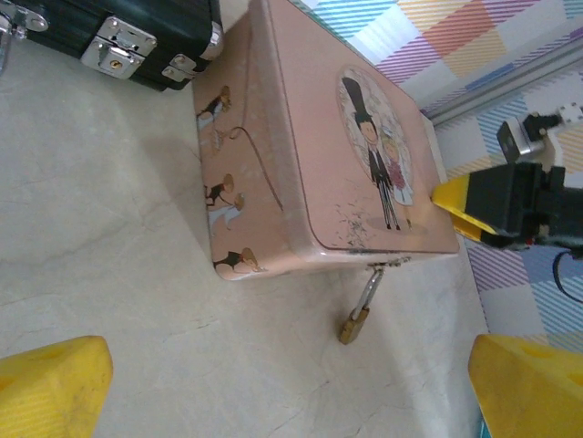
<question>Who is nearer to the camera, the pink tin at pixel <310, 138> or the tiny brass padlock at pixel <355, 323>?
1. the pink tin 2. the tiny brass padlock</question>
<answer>1. the pink tin</answer>
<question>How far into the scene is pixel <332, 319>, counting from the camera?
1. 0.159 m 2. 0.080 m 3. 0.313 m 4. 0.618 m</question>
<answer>3. 0.313 m</answer>
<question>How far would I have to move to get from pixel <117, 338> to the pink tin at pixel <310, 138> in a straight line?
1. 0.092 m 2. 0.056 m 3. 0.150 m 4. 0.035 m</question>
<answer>3. 0.150 m</answer>
